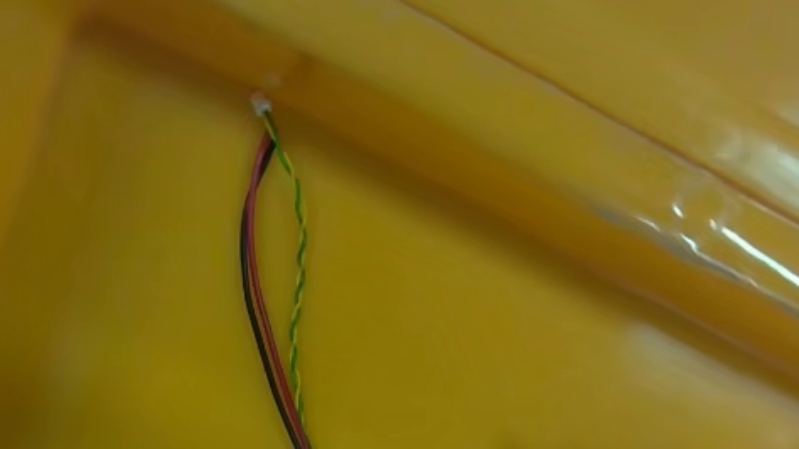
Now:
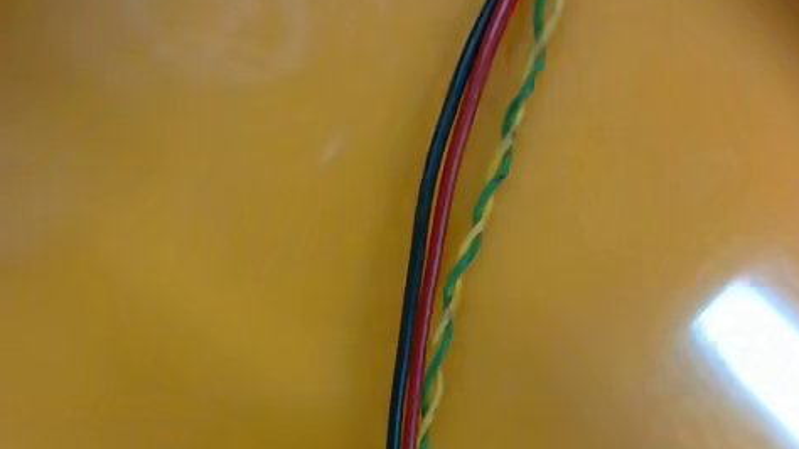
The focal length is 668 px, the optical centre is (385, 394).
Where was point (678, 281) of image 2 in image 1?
[397, 303]
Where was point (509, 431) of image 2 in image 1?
[347, 391]
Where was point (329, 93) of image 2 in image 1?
[220, 270]
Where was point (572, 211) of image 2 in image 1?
[339, 287]
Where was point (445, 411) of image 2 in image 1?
[315, 390]
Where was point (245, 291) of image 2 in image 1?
[210, 362]
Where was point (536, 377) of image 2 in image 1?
[350, 363]
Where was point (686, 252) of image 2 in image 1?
[395, 289]
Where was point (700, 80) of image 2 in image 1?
[372, 219]
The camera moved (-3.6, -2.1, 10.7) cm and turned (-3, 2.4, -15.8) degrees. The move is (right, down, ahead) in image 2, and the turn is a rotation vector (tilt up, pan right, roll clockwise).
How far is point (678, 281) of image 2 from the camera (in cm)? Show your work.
Match in image 1: (397, 303)
Lens distortion: small
With the camera's turn undone = (397, 303) rotated by (3, -2.4, 15.8) degrees = (399, 271)
Shift in x = 399 - 678 = -279 px
Pixels from centre = 399 - 385 = 14 px
Depth = (focal length * move right - pixels from centre * move ahead) / shift = (668 * (-3.6) - 14 * 10.7) / (-279) = (-2404.8 - 149.8) / (-279) = -2554.6 / (-279) = 9.2 cm
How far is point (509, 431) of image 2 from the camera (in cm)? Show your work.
Match in image 1: (347, 391)
Lens distortion: small
With the camera's turn undone = (347, 391) rotated by (3, -2.4, 15.8) degrees = (326, 342)
Shift in x = 326 - 509 = -183 px
Pixels from centre = 326 - 385 = -59 px
Depth = (focal length * move right - pixels from centre * move ahead) / shift = (668 * (-3.6) - (-59) * 10.7) / (-183) = (-2404.8 - (-631.3)) / (-183) = -1773.5 / (-183) = 9.7 cm
